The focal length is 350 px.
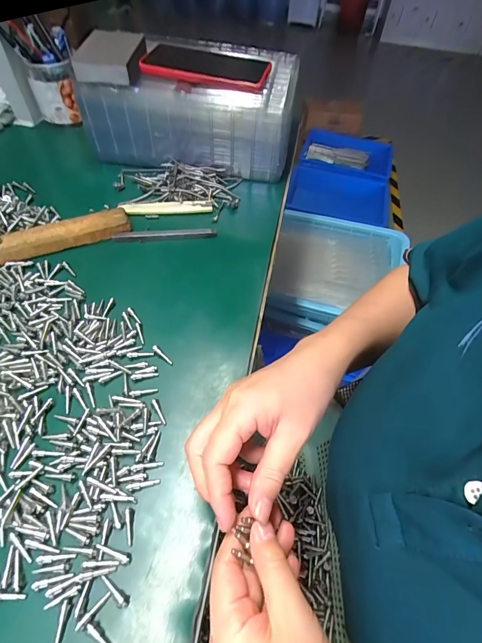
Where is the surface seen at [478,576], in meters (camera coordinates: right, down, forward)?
(0.103, 0.110, 0.154)

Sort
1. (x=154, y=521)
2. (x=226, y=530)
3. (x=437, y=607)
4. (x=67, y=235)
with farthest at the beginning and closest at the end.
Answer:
(x=67, y=235)
(x=154, y=521)
(x=226, y=530)
(x=437, y=607)

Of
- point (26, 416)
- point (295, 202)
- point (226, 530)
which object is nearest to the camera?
point (226, 530)

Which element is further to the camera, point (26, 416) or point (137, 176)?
point (137, 176)

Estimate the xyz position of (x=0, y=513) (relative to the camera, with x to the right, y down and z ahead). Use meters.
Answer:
(-0.171, 0.136, 0.253)

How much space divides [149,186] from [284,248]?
1.290 feet

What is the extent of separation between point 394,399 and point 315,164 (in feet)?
4.855

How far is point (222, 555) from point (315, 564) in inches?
7.29

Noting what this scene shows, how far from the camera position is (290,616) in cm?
18.3

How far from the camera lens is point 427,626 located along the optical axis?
0.539 feet

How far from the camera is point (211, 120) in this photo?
1.449 ft

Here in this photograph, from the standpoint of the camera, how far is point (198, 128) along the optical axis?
17.73 inches

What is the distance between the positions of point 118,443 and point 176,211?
0.294 metres

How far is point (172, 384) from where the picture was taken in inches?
12.70

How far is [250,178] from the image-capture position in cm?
50.7

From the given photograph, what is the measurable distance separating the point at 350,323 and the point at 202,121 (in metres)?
0.321

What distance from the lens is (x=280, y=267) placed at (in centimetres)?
76.6

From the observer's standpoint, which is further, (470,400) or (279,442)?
(279,442)

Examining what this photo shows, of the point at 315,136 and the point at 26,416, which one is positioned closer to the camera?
the point at 26,416

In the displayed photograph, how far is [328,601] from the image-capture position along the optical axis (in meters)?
0.334

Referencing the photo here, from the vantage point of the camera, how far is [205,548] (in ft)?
0.811

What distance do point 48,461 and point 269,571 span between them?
0.612 ft

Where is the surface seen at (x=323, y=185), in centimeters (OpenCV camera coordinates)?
(33.6, -55.3, 144.3)
